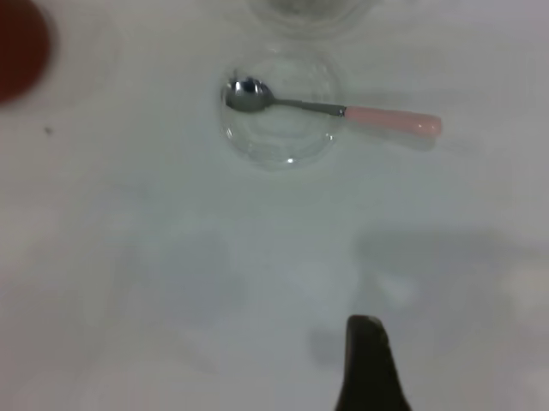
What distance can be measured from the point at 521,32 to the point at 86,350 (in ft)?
1.214

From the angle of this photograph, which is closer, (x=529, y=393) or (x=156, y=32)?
(x=529, y=393)

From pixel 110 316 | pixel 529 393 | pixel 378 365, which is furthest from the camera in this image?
pixel 110 316

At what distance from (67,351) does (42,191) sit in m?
0.116

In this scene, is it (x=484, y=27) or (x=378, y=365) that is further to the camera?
(x=484, y=27)

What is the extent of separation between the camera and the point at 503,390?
1.098 ft

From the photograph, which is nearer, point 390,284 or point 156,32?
point 390,284

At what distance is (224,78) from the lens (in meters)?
0.376

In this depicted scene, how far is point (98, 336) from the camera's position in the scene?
1.199 feet

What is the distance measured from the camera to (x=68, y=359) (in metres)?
0.366

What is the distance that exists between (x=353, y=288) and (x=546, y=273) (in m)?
0.123

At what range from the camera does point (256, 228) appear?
36.1 cm

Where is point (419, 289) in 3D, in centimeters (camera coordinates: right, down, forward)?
(9.9, 5.3, 34.6)

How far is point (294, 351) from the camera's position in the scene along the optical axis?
351 mm

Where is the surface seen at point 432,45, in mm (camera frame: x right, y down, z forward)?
(112, -114, 363)

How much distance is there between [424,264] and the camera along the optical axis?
34.7 centimetres

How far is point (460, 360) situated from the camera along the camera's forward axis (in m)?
0.339

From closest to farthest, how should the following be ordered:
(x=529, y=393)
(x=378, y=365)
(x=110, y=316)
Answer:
(x=378, y=365)
(x=529, y=393)
(x=110, y=316)

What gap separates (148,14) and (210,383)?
26.9cm

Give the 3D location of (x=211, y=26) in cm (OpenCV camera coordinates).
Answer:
(-4.3, -13.4, 38.2)

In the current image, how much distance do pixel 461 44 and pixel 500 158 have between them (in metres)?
0.083

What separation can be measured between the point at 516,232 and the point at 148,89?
0.891ft

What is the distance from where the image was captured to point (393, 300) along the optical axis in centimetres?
34.7
